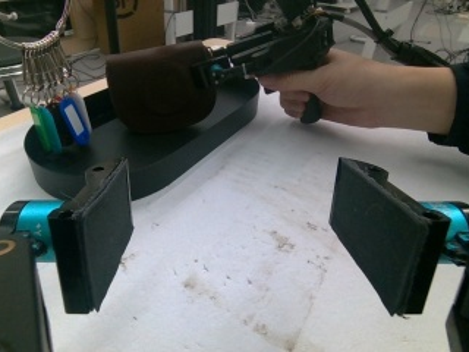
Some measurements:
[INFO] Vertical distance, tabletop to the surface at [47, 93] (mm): 69
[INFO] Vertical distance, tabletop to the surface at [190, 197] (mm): 0
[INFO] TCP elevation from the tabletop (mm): 107
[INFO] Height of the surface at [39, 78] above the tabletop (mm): 82
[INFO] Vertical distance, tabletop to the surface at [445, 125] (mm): 37
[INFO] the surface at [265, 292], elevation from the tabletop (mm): 0
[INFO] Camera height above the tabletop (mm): 182
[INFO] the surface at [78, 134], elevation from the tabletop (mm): 27
